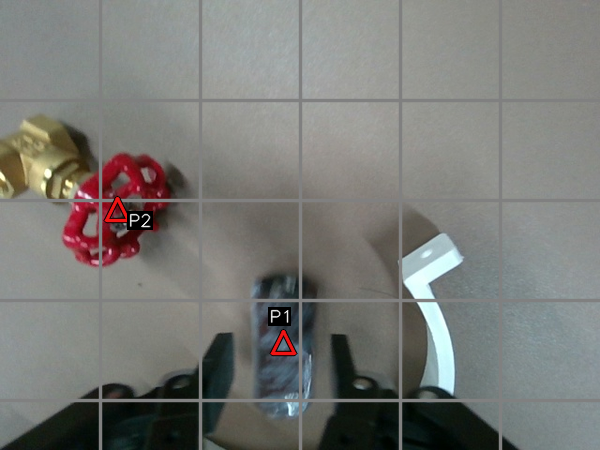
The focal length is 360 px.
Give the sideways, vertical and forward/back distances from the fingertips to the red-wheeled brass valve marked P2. left: 2 in, then up: 3 in, then back: 1 in
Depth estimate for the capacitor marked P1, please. 7 in
